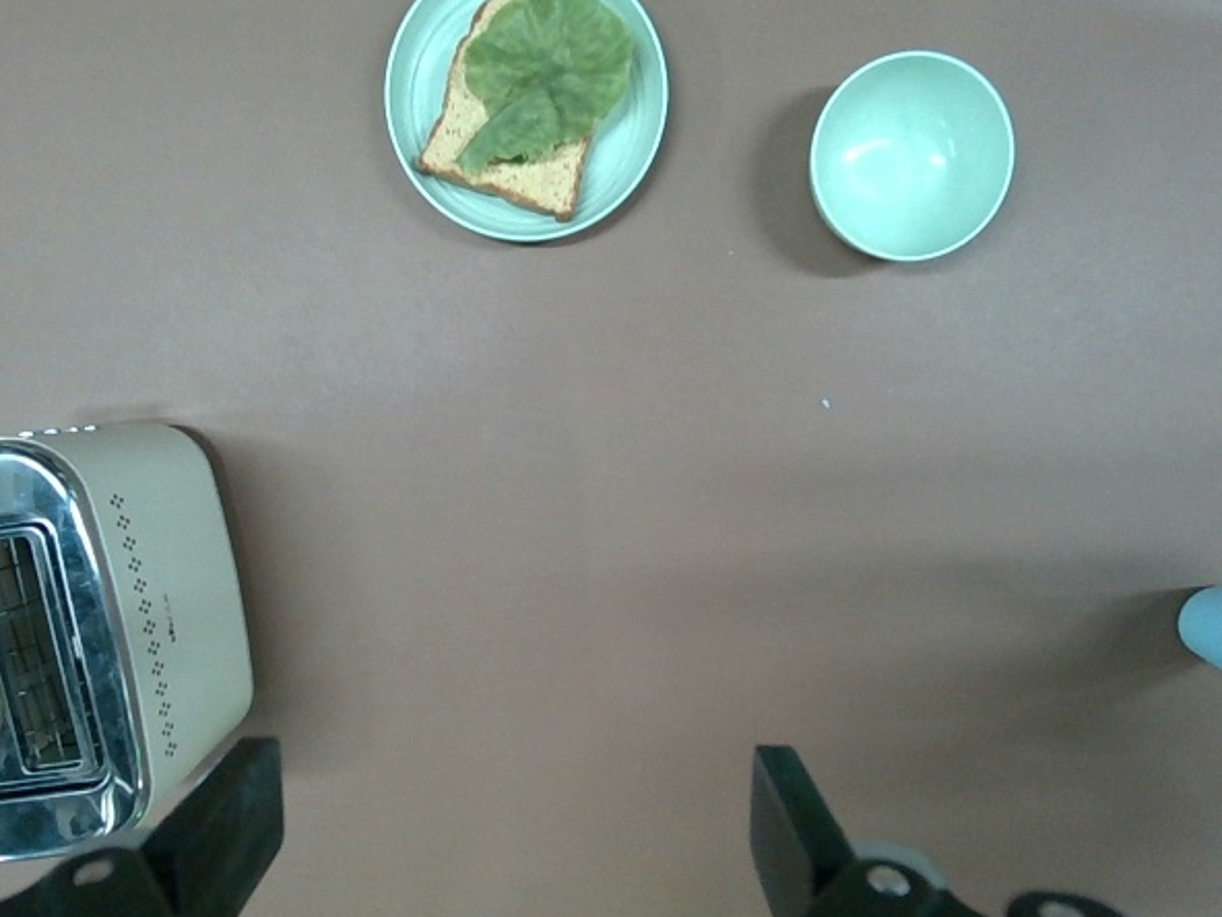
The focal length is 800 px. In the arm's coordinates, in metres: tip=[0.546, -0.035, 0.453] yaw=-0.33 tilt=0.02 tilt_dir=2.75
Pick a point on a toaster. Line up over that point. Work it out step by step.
Toaster: pixel (77, 540)
Where the gripper would land: (569, 516)
Error right in the image ~ -0.272 m
Error up in the image ~ 0.011 m (as if seen from straight overhead; perspective puts the point's pixel below the landing spot)
Image right, in the arm's axes = (cos(yaw), sin(yaw)) = (cos(-0.33), sin(-0.33)) = (0.946, -0.324)
Image up, in the arm's axes = (-sin(yaw), cos(yaw)) = (0.324, 0.946)
Move = error right * image right + error up * image up = -0.272 * (0.946, -0.324) + 0.011 * (0.324, 0.946) = (-0.254, 0.099) m
Goal = tip + move = (0.546, -0.035) + (-0.254, 0.099) = (0.292, 0.064) m
Length of the move = sqrt((-0.254)**2 + 0.099**2) = 0.273 m
Already lined up (within 0.02 m)? 0.273 >= 0.02, so no
